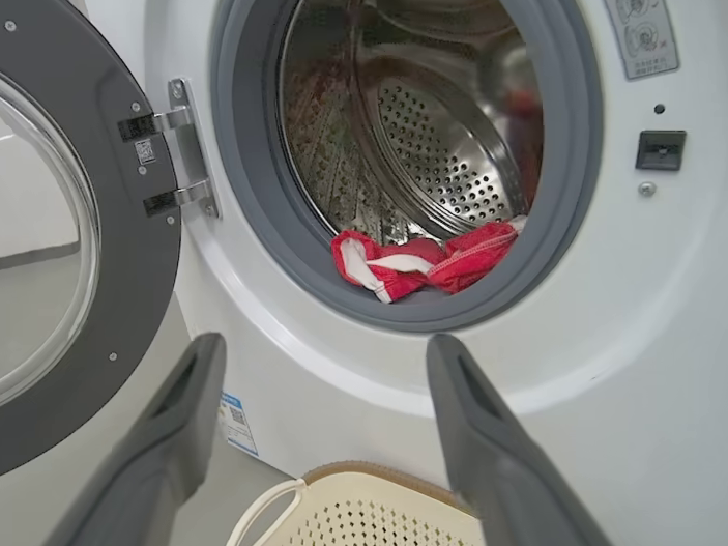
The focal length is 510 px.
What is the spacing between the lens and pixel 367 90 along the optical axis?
2.652ft

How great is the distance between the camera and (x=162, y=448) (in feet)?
0.242

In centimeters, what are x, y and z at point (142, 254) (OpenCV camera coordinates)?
(-22.0, -1.9, 48.4)

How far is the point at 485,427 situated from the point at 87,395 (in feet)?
1.604

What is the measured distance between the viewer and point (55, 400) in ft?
1.442

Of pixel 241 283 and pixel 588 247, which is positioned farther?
pixel 241 283

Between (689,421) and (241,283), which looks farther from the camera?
(241,283)

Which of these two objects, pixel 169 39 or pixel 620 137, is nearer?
pixel 620 137

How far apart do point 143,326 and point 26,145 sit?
0.198 meters

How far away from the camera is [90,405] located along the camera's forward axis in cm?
46.8

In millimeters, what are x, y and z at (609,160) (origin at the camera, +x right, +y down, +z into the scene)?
(142, -66, 317)

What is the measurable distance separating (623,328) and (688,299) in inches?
1.90

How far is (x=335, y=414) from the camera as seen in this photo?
21.45 inches

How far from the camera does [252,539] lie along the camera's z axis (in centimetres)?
46.7

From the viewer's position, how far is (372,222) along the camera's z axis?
0.761 m

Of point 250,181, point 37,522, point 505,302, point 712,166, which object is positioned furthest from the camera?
point 37,522

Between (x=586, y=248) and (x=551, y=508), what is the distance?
12.02 inches

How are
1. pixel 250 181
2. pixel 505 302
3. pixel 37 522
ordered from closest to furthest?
pixel 505 302 < pixel 250 181 < pixel 37 522

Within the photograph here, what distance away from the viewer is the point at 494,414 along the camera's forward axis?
86 mm

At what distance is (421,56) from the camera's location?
28.71 inches

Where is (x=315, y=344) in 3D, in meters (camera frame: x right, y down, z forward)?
(-0.054, 0.077, 0.540)

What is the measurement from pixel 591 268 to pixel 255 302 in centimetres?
34.7

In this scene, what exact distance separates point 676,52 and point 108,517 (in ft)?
1.060
